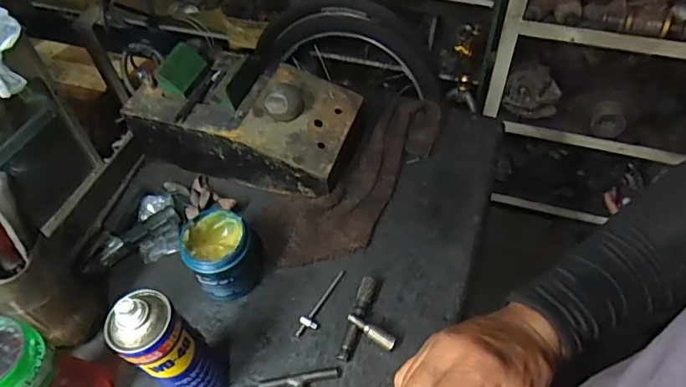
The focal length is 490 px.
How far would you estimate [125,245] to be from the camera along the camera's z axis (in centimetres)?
72.8

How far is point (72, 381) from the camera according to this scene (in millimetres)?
553

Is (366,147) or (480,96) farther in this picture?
(480,96)

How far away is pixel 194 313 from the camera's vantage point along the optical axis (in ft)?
2.27

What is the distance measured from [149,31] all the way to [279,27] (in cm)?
63.4

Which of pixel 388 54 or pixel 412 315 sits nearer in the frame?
pixel 412 315

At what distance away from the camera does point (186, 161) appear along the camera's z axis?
824 millimetres

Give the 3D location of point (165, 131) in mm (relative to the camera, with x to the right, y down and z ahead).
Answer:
(-277, -96, 767)

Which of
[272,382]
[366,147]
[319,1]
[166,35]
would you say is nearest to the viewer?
[272,382]

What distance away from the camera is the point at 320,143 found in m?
0.75

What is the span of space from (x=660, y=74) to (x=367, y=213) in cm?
105.1

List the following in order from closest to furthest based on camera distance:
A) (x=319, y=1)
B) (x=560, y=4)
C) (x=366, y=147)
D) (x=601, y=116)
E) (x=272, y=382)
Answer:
1. (x=272, y=382)
2. (x=366, y=147)
3. (x=560, y=4)
4. (x=601, y=116)
5. (x=319, y=1)

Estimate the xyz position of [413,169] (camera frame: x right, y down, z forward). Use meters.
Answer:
(0.118, -0.040, 0.819)

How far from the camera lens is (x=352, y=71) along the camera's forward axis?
1.71 meters

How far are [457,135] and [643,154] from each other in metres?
0.79

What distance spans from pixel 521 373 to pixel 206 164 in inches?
24.26

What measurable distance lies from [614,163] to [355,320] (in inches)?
46.80

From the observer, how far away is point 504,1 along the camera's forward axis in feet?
4.65

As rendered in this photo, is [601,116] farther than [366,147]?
Yes

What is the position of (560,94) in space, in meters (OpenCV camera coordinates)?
(0.585, -0.266, 1.322)

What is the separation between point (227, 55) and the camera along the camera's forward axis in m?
0.83

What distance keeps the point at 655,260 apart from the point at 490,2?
1197 millimetres

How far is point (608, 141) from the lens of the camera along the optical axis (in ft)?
4.41
